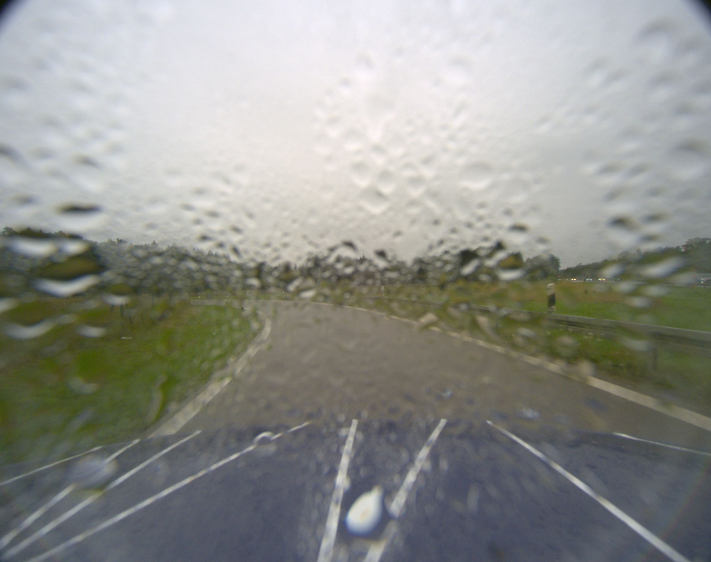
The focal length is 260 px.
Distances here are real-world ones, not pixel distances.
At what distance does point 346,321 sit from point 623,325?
898 cm

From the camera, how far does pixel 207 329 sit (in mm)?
11382

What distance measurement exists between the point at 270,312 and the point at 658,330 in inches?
702

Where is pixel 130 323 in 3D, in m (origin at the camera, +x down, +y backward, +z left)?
(1.28, -7.88, 6.78)

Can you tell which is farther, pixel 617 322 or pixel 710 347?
pixel 617 322

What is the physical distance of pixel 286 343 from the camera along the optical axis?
7.97m

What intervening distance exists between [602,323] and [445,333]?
15.1 feet

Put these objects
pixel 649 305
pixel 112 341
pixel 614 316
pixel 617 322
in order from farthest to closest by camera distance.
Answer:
pixel 649 305
pixel 614 316
pixel 617 322
pixel 112 341

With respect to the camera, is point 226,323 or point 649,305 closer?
point 649,305

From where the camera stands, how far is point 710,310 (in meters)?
9.52

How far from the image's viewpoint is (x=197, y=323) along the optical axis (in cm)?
1214

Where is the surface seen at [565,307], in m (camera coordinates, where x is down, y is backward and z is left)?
(1.17, -11.66, -9.38)

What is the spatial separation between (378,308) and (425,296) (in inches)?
357

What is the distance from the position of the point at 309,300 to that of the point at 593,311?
2281 cm

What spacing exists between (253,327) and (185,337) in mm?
2776

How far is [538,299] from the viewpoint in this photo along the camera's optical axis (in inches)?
570

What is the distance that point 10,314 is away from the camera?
29.8m

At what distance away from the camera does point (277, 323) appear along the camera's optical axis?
12.7 metres

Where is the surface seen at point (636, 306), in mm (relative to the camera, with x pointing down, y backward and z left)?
(1011, -10399, -11191)

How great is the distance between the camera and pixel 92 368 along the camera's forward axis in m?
5.47

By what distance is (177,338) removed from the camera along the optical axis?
28.8ft

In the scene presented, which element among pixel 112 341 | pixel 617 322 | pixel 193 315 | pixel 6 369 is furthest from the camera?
pixel 193 315

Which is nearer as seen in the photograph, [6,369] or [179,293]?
[6,369]
